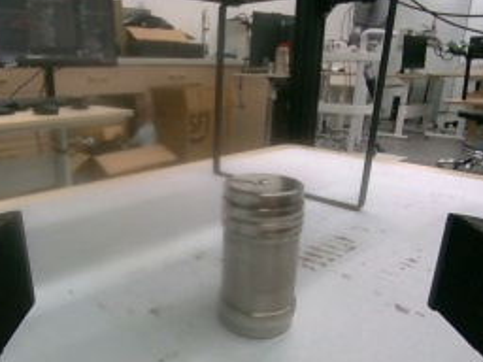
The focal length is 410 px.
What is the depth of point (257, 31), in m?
2.843
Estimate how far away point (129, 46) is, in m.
2.777
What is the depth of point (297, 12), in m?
1.416
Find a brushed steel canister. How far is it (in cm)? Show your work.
Position in the image: (263, 206)
Edges: (223, 254), (297, 257)
Size in pixels = √((297 - 223)² + (257 - 254)²) = 74 px
True size ≈ 3.7 cm
Distance from the camera = focal length × true size / size in pixels = 410 × 3.7 / 74 = 20.5 cm
